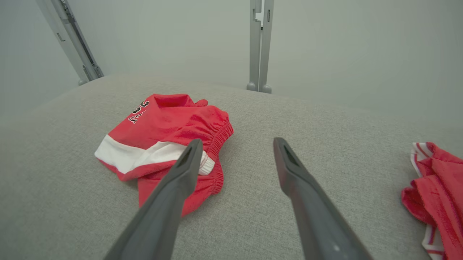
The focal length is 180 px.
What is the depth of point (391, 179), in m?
0.23
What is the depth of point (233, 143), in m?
0.29
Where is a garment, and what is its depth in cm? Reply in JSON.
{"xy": [153, 128], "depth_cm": 22.3}
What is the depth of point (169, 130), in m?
0.22
